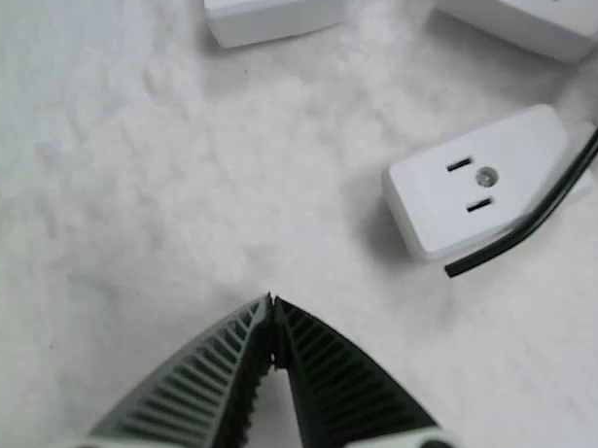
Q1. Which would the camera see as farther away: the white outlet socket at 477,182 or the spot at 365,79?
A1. spot at 365,79

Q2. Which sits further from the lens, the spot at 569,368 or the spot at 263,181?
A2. spot at 263,181

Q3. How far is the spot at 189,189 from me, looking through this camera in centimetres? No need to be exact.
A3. 16

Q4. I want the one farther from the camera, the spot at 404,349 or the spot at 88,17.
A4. spot at 88,17

